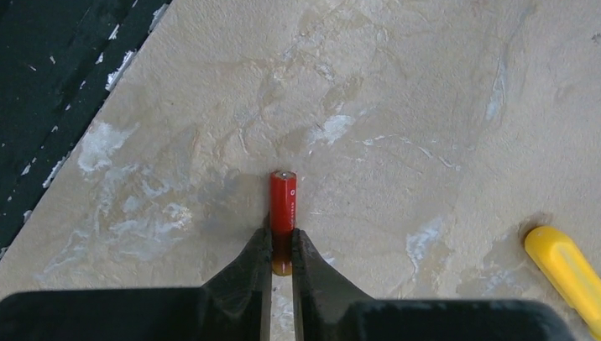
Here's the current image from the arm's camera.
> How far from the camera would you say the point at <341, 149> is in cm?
The camera is 14.7 cm from the point at <341, 149>.
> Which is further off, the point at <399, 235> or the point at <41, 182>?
I think the point at <399, 235>.
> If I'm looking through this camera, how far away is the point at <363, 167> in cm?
15.1 cm from the camera.
